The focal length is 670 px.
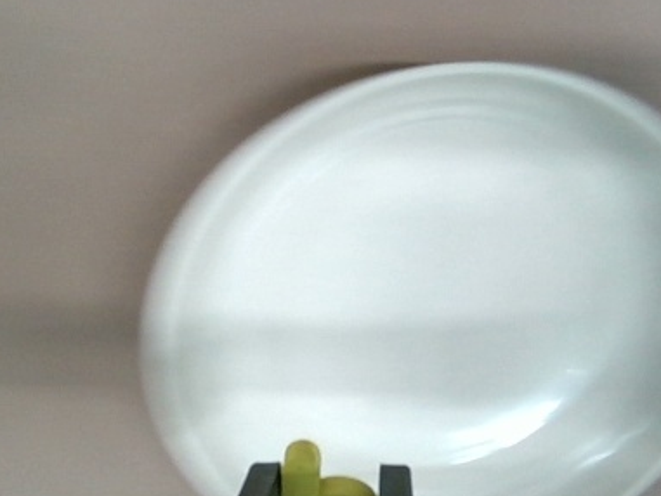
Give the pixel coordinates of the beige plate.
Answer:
[512, 276]

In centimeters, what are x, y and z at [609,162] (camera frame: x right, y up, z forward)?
(9.3, 2.8, 21.6)

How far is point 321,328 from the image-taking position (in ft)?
0.794

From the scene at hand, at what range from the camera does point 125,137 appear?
0.712 ft

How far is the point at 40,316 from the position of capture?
242 mm

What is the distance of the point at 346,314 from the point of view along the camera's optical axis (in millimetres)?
240

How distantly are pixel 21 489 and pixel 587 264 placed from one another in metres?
0.236

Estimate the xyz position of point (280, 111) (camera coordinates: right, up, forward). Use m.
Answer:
(-0.015, 0.043, 0.215)

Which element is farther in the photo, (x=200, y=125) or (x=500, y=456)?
(x=500, y=456)

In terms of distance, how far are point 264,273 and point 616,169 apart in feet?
0.405

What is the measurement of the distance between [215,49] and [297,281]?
0.080 m

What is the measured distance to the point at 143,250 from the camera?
23.2cm

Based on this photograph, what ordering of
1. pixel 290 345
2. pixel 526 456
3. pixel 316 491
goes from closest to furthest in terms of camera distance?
1. pixel 316 491
2. pixel 290 345
3. pixel 526 456

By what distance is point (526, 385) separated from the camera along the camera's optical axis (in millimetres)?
256

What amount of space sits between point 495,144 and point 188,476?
0.176 m

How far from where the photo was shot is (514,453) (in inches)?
10.54

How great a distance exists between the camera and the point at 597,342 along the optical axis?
248mm
